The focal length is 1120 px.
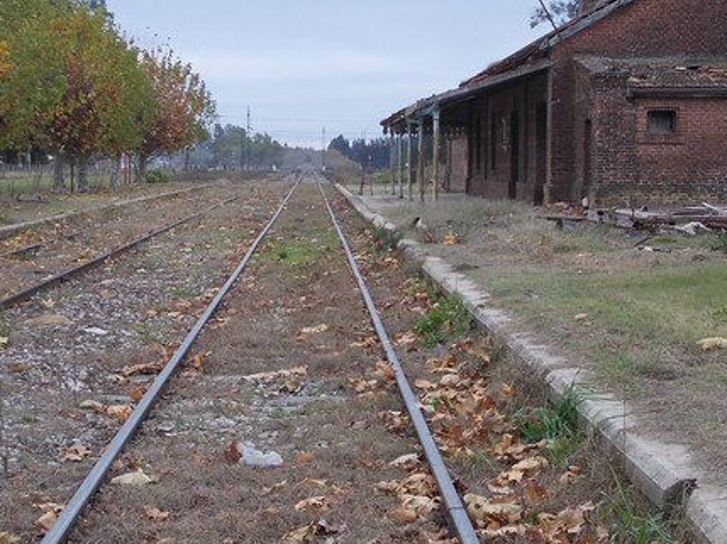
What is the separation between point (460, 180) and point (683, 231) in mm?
30702

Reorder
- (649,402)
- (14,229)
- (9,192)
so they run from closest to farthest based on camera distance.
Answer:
1. (649,402)
2. (14,229)
3. (9,192)

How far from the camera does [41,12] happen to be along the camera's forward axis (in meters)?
40.9

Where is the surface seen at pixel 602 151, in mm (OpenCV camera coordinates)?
(5217, -2637, 24706)

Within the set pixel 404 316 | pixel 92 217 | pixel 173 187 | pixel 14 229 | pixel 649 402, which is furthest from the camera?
pixel 173 187

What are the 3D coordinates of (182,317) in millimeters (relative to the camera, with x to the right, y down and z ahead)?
(-1959, 494, 12070)

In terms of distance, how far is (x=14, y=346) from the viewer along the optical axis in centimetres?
1012

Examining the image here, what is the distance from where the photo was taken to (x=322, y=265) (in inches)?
704

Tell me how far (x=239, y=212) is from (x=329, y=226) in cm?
712

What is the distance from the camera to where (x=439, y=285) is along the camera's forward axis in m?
13.7

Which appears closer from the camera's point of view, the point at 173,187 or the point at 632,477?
the point at 632,477

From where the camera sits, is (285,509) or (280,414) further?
(280,414)

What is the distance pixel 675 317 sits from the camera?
9570 millimetres

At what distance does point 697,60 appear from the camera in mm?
26343

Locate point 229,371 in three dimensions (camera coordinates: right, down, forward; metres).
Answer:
(-1.11, 0.83, 9.27)

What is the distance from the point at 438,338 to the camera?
10912mm

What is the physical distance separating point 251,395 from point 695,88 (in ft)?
60.5

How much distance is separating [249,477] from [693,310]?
5232 millimetres

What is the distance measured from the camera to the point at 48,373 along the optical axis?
29.4 ft

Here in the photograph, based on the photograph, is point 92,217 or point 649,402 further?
point 92,217

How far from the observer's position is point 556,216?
21567 millimetres

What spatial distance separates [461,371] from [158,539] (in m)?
4.37

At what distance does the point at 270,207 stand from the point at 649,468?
33.8 metres
